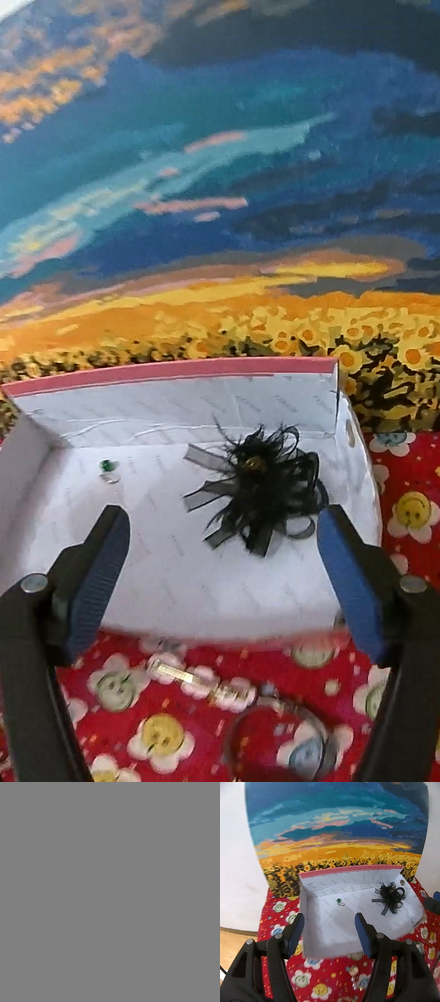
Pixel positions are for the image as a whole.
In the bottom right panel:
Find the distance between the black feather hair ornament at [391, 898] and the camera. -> About 22.7 centimeters.
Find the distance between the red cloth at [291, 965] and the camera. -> About 16.1 centimeters.
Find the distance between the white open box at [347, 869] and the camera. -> About 21.9 centimeters.
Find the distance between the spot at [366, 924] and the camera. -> About 9.2 centimeters.
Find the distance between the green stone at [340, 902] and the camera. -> About 26.1 centimeters.
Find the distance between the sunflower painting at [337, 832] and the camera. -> About 18.4 centimeters.
